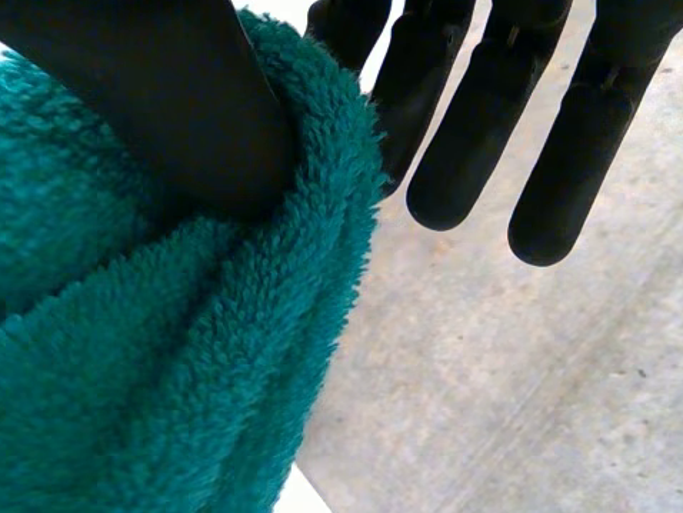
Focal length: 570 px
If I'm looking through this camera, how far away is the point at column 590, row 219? Along the camera's viewing axis, the point at column 590, row 219 is 75.3 cm out.
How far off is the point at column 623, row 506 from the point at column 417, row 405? The distance of the point at column 417, row 405 from the point at column 623, row 506 is about 28.6 cm.
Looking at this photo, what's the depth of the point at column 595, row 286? The z-distance from the camera to the point at column 595, row 286 is 72.4 cm.
